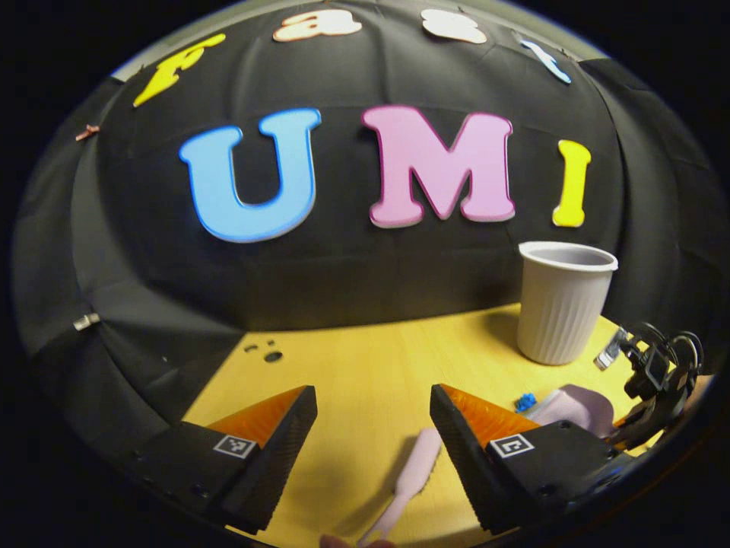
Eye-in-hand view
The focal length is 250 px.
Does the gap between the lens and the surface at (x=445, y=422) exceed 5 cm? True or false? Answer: true
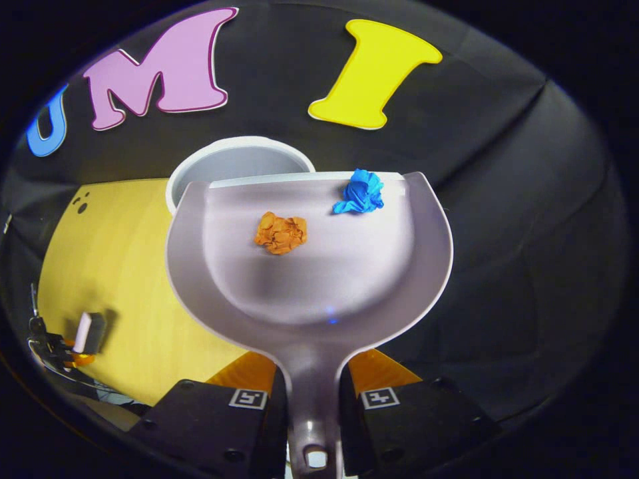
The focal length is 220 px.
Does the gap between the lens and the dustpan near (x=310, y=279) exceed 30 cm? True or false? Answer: false
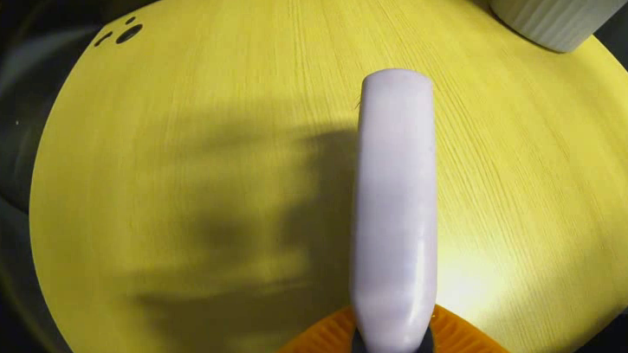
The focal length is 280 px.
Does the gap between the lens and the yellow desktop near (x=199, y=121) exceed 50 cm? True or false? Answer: false
